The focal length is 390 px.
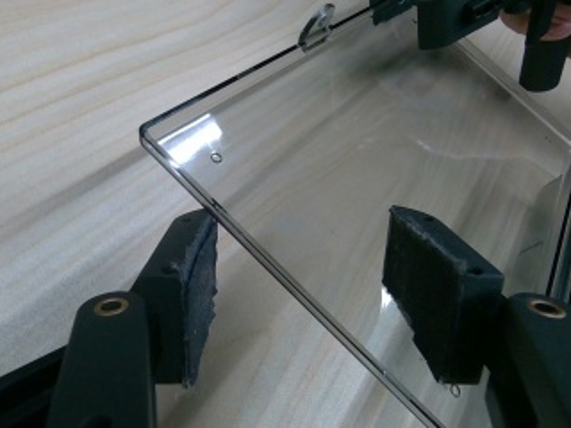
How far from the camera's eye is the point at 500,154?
0.840 ft

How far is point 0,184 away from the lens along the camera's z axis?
0.13m

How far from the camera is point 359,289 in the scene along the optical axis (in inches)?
6.34

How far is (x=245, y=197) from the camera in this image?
162 millimetres

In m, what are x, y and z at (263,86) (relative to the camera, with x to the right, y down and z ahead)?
(-0.012, -0.066, 0.201)

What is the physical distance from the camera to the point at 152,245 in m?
0.14

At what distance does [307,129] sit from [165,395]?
0.14m

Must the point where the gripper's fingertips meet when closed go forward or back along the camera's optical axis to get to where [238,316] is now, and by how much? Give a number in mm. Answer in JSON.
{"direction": "forward", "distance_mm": 22}

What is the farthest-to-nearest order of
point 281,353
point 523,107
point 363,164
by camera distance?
1. point 523,107
2. point 363,164
3. point 281,353

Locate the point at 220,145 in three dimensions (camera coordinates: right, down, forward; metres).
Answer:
(-0.029, -0.030, 0.171)

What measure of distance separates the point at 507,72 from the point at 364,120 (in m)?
0.18

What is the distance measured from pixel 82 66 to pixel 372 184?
143 mm

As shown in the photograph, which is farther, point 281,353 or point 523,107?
point 523,107

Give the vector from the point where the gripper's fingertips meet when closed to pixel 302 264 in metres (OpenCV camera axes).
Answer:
(0.002, 0.013, 0.042)

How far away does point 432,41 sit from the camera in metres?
0.18

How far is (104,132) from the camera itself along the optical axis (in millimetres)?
152

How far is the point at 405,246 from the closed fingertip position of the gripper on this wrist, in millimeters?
36

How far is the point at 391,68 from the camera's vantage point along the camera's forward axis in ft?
0.85

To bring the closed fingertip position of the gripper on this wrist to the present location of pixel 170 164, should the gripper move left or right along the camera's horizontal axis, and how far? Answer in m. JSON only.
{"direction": "left", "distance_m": 0.051}

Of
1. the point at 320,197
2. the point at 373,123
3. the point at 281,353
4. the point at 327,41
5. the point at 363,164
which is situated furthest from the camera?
the point at 327,41

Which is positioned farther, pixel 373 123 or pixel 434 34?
pixel 373 123

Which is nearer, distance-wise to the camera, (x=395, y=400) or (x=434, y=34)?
(x=395, y=400)

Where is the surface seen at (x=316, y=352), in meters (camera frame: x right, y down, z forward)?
(0.011, 0.050, 0.140)

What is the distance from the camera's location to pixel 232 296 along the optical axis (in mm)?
138

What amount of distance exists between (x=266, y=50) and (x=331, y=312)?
14.9cm

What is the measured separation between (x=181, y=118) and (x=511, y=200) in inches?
7.65

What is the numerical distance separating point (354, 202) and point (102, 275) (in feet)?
0.37
